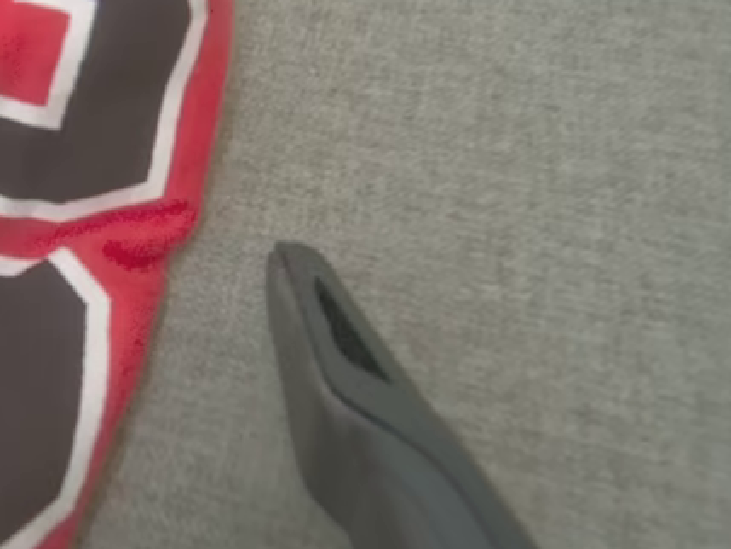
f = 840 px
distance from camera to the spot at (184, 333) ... 105 millimetres
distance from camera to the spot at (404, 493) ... 78 millimetres
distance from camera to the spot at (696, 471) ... 108 millimetres
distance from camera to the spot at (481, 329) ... 112 millimetres
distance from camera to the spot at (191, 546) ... 96 millimetres
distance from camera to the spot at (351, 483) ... 84 millimetres
